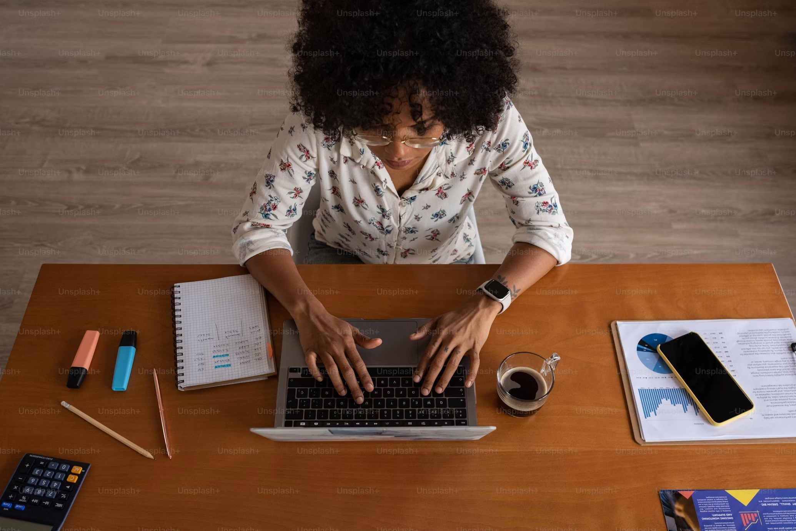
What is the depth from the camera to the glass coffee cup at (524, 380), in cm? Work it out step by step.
Edges: (527, 351), (527, 416)
Real span across the line of sight ≈ 12.8 cm
Span in the image = 416 − 351 = 65 px
Focal length ≈ 570 px
Depth = focal length × real span ÷ span in the image = 570 × 12.8 ÷ 65 = 112.2 cm
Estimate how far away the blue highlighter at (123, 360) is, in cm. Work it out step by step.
Edges: (131, 330), (118, 390)
Real span across the line of sight ≈ 12.6 cm
Span in the image = √((131 − 118)² + (390 − 330)²) = 61 px
Depth = focal length × real span ÷ span in the image = 570 × 12.6 ÷ 61 = 117.7 cm
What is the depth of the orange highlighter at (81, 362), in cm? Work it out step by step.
Edges: (94, 330), (71, 388)
Real span across the line of sight ≈ 12.7 cm
Span in the image = √((94 − 71)² + (388 − 330)²) = 62 px
Depth = focal length × real span ÷ span in the image = 570 × 12.7 ÷ 62 = 116.8 cm
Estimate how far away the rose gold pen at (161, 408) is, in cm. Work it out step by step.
Edges: (153, 368), (169, 458)
Real span across the line of sight ≈ 17.7 cm
Span in the image = √((169 − 153)² + (458 − 368)²) = 91 px
Depth = focal length × real span ÷ span in the image = 570 × 17.7 ÷ 91 = 110.9 cm
